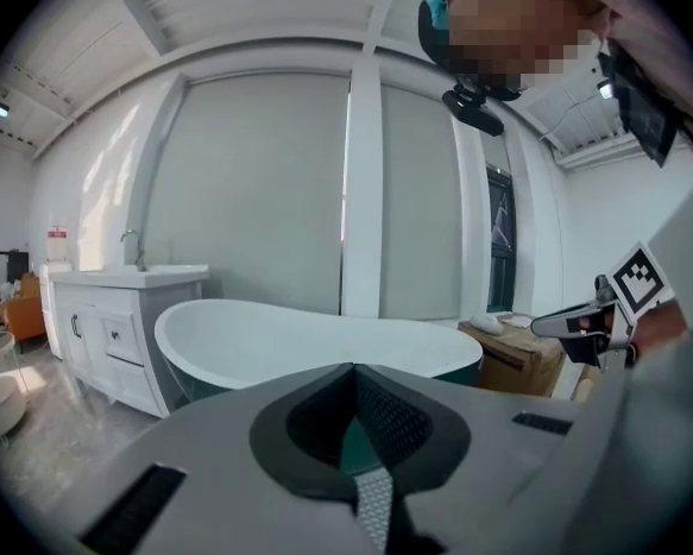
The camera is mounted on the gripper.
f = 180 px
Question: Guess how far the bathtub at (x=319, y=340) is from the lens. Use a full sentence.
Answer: The depth of the bathtub at (x=319, y=340) is 0.941 metres.

